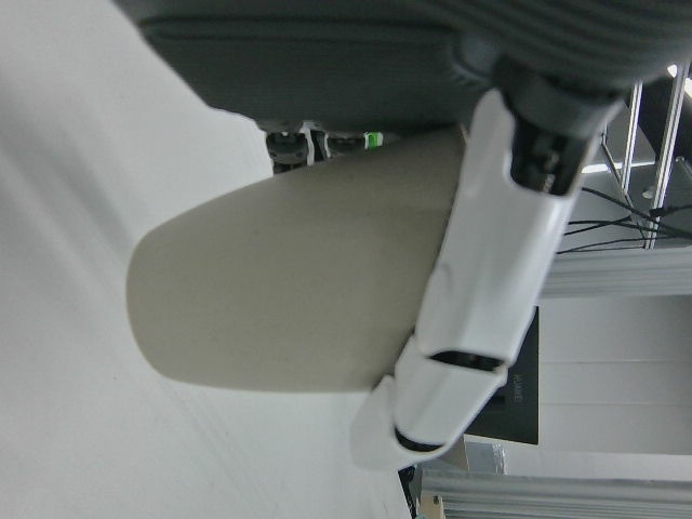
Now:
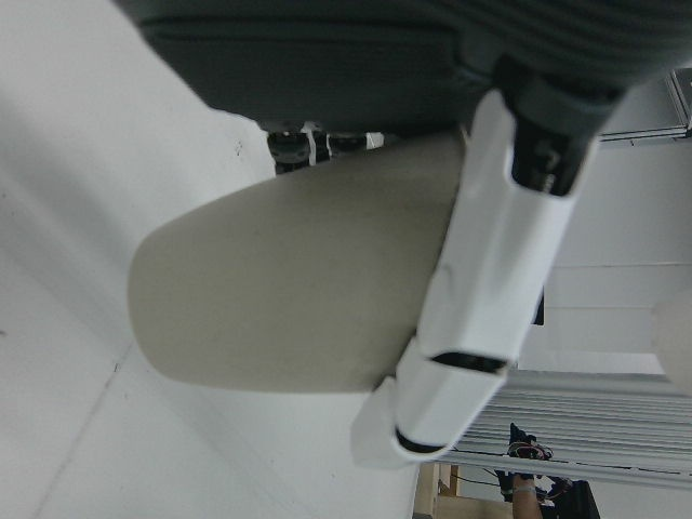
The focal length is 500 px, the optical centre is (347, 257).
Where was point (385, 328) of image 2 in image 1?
moved
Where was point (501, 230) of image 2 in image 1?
moved
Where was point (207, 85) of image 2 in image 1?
on the gripper
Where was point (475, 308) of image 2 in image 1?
moved
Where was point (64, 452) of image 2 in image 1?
out of view
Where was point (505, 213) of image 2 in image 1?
moved
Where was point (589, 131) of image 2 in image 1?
on the gripper
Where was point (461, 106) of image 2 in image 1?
on the gripper
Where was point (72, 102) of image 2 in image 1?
hidden
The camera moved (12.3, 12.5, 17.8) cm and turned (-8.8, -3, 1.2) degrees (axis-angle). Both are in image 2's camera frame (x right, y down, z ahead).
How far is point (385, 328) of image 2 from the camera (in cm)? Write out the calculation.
Match in image 1: it moved, so can't triangulate
Depth by eye ≈ 10.8 cm
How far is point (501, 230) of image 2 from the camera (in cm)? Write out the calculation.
Match in image 1: it moved, so can't triangulate
Depth by eye ≈ 7.7 cm
